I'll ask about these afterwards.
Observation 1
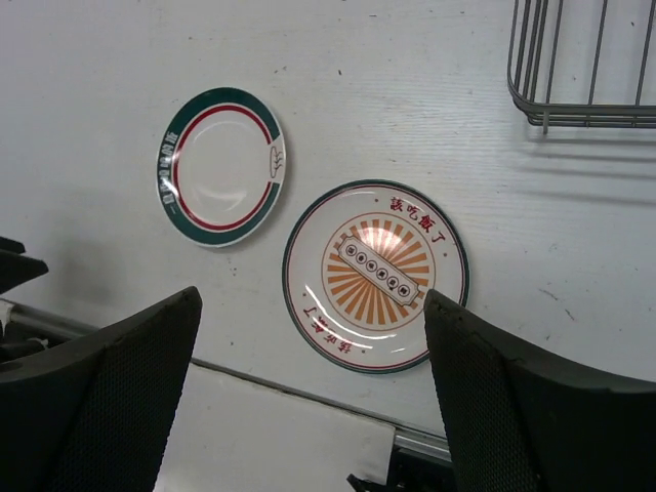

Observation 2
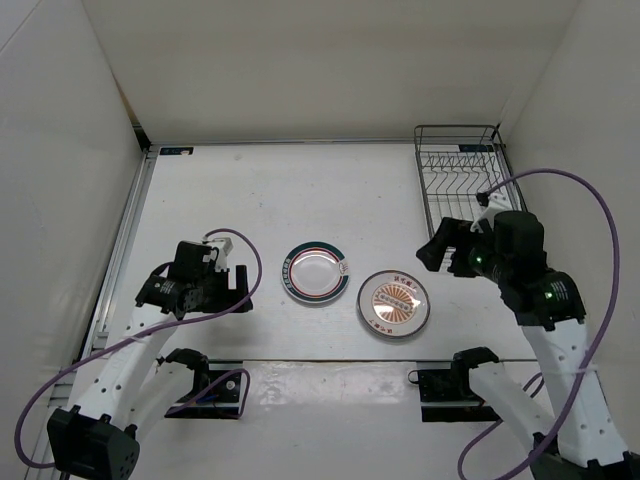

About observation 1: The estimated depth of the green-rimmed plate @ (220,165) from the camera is 46.3 centimetres.
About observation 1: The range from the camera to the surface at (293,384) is 42.9 centimetres.
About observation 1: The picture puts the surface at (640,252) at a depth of 31.1 centimetres.
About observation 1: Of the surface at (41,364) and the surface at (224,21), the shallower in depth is the surface at (41,364).
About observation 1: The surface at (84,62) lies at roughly 56.2 centimetres from the camera.
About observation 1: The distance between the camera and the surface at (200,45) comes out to 48.1 centimetres.
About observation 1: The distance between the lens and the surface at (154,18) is 51.1 centimetres.
